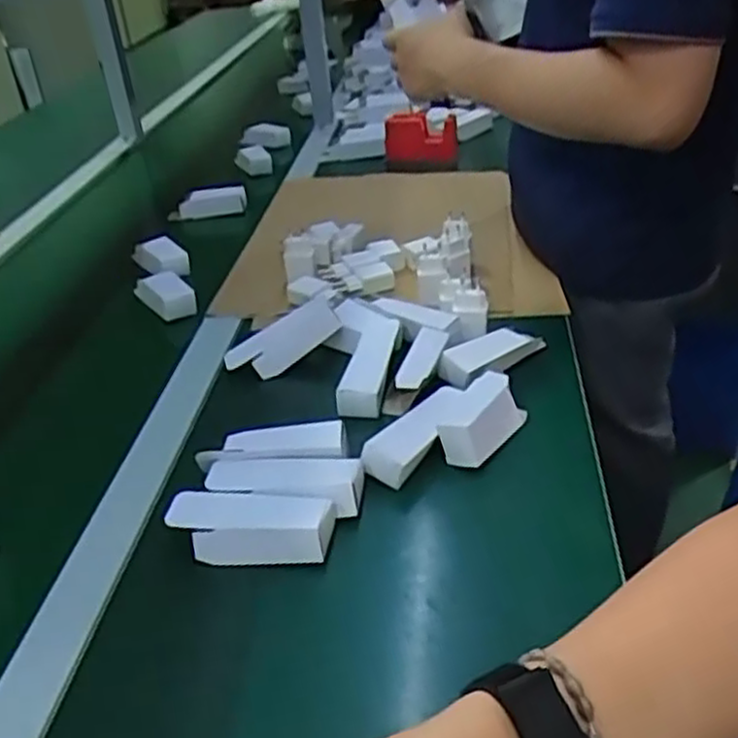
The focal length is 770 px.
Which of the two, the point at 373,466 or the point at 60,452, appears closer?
the point at 373,466

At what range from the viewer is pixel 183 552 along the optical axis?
25.07 inches

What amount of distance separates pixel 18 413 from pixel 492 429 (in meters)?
0.84

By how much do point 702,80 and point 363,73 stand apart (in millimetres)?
1263

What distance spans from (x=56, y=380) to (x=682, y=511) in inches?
49.53

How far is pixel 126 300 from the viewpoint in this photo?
121.5cm

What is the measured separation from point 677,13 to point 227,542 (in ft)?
1.99

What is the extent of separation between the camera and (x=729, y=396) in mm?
1598

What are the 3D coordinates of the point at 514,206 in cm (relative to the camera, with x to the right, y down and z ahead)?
(19.6, -22.0, 104.7)

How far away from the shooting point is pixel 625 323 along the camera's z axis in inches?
37.32

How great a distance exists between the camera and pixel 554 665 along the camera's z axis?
30.3 centimetres

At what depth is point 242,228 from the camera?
1384 mm

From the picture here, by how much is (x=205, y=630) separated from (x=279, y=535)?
0.316ft

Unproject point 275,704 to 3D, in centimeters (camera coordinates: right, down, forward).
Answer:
(-7.2, 25.9, 59.8)

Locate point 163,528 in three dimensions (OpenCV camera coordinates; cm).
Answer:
(-16.9, 13.1, 63.5)

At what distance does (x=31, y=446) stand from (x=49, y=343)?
17.0 centimetres

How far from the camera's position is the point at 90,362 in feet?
4.19

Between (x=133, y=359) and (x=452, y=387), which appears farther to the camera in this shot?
(x=133, y=359)

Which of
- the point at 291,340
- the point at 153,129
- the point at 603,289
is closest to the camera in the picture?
the point at 291,340

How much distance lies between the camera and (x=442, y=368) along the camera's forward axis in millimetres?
802

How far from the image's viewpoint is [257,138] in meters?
1.64

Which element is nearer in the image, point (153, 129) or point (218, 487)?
point (218, 487)

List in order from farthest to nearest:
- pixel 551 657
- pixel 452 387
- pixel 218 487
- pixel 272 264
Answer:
pixel 272 264, pixel 452 387, pixel 218 487, pixel 551 657
